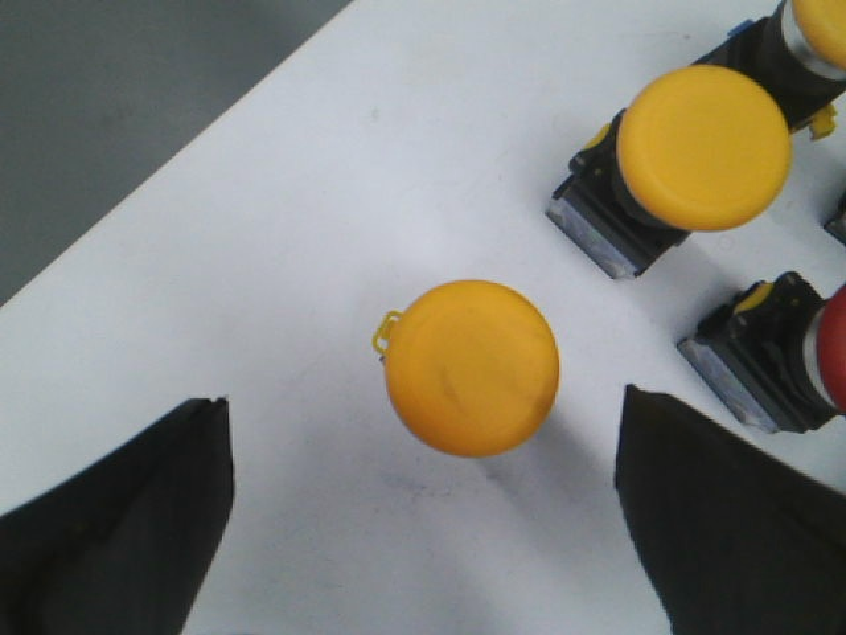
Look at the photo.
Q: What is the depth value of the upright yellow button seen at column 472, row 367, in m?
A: 0.14
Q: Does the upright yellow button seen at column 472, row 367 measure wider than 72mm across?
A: no
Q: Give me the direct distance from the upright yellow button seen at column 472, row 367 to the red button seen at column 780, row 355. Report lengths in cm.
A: 8
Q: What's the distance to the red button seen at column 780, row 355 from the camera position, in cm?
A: 17
